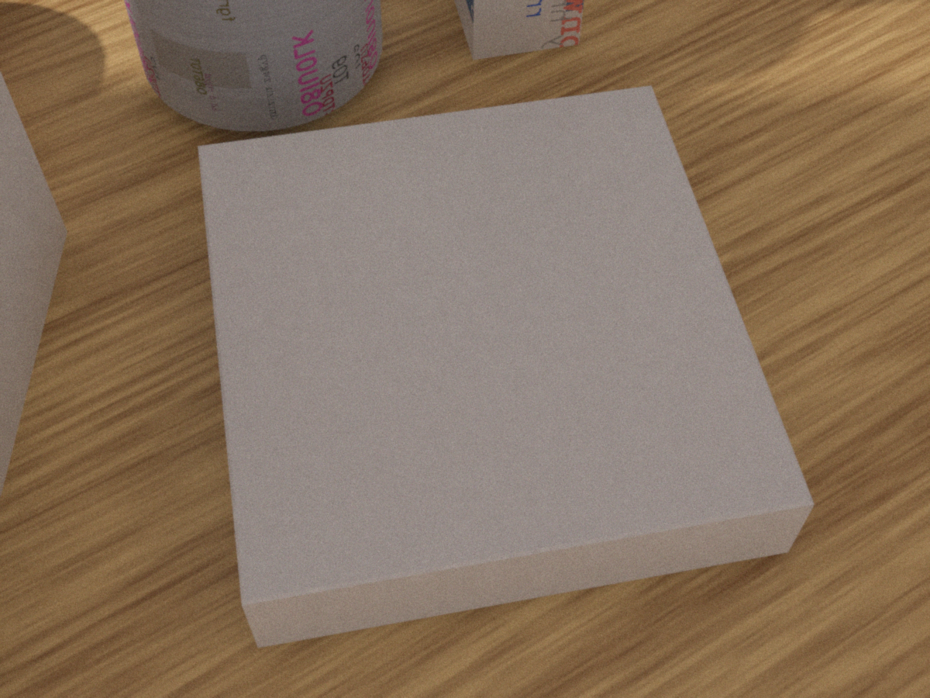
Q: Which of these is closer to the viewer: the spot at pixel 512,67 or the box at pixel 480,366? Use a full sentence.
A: Depth-wise, of the spot at pixel 512,67 and the box at pixel 480,366, the nearer is the box at pixel 480,366.
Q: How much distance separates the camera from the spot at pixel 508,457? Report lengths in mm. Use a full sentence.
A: From the lens, the spot at pixel 508,457 is about 285 mm away.
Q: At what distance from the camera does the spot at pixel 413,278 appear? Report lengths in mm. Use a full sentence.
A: From the lens, the spot at pixel 413,278 is about 314 mm away.
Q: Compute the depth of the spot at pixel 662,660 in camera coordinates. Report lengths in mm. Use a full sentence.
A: The depth of the spot at pixel 662,660 is 287 mm.
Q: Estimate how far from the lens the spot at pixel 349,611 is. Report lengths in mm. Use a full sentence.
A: The depth of the spot at pixel 349,611 is 279 mm.
